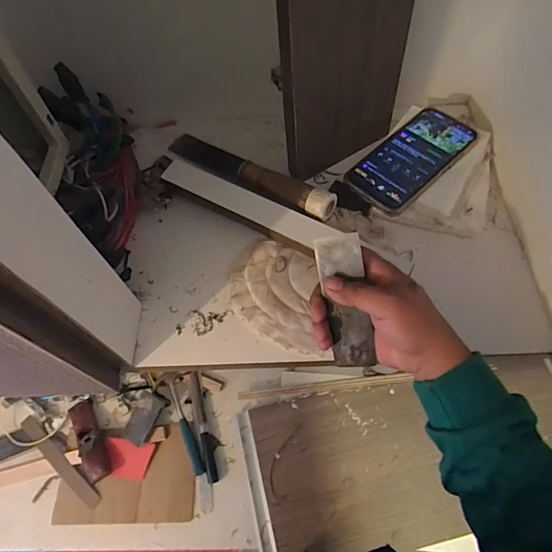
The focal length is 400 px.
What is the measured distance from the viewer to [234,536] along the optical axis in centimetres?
86.0

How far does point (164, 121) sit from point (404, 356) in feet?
1.513

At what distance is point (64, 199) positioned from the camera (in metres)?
0.476

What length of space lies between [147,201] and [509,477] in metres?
0.460

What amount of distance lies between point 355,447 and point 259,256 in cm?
62.0

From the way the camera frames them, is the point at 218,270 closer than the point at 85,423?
Yes

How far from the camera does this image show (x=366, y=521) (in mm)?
850

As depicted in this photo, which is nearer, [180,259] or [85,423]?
[180,259]

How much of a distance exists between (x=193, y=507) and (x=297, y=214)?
75.8cm

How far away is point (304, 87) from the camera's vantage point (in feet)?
1.350

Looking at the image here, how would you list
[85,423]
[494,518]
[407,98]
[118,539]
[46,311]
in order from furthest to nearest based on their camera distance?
[85,423], [118,539], [407,98], [494,518], [46,311]

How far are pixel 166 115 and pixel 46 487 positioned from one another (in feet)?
2.853

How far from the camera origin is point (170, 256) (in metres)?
0.481

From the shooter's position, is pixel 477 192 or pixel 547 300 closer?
pixel 547 300

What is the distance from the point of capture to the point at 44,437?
0.949 meters

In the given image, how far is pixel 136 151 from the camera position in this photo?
1.851ft

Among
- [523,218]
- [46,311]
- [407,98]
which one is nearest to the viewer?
[46,311]

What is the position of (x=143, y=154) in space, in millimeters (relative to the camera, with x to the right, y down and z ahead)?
(-187, -172, 563)

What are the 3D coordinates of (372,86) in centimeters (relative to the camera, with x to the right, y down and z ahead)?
(11.1, -21.9, 46.9)

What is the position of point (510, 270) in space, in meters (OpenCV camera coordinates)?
(0.272, -0.007, 0.477)

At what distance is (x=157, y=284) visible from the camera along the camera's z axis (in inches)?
18.19

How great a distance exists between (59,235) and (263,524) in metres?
0.781

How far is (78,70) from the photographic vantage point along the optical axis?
0.526 meters
